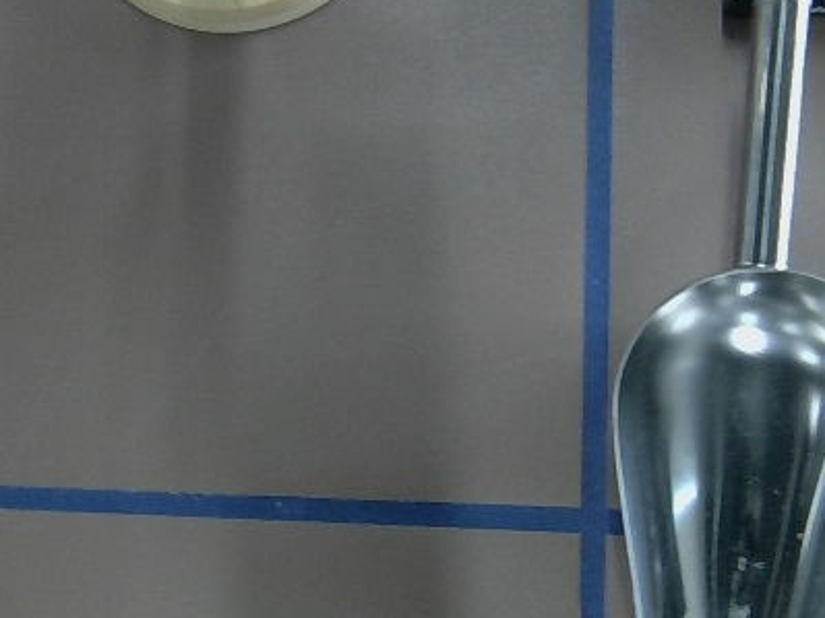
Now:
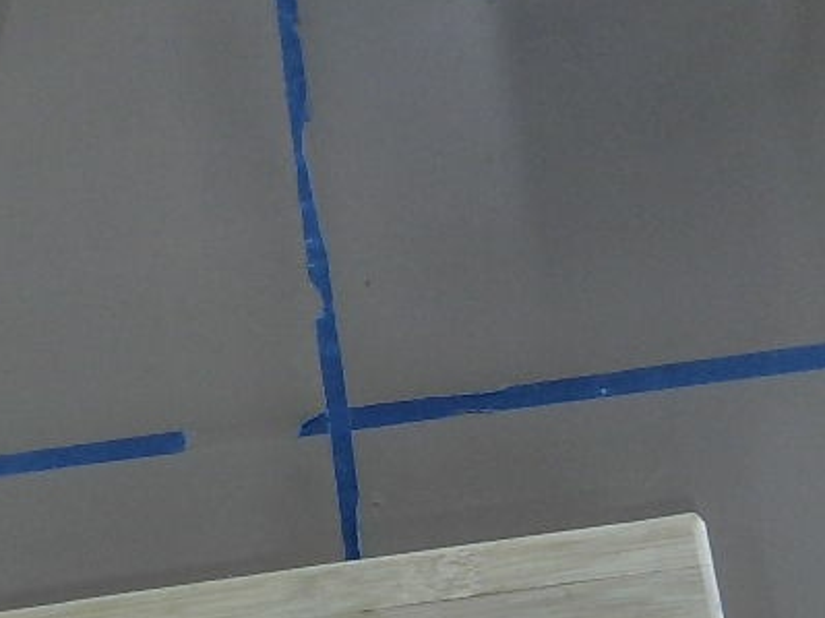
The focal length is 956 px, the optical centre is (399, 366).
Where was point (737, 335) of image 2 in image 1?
[31, 468]
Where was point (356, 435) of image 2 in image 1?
out of view
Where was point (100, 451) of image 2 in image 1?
out of view
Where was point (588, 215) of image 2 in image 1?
out of view
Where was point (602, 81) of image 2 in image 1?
out of view
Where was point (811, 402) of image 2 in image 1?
[81, 541]
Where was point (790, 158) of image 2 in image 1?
[106, 314]
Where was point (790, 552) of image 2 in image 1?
out of view
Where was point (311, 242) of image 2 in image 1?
out of view
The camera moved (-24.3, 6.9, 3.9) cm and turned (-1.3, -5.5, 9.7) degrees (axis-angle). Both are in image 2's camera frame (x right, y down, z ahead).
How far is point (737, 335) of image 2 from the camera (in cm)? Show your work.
In image 1: (31, 468)
Lens distortion: small
Corrected for the turn = (31, 468) rotated by (1.3, 5.5, -9.7) degrees = (153, 494)
Disparity in x = 153 - 737 = -584 px
Pixels from centre = 153 - 399 = -246 px
Depth = (focal length * move right - pixels from centre * move ahead) / disparity = (956 * (-24.3) - (-246) * 3.9) / (-584) = (-23230.8 - (-959.4)) / (-584) = -22271.4 / (-584) = 38.1 cm
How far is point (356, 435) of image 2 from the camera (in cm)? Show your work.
In image 1: out of view, so can't triangulate
Estimated depth ~ 41.5 cm
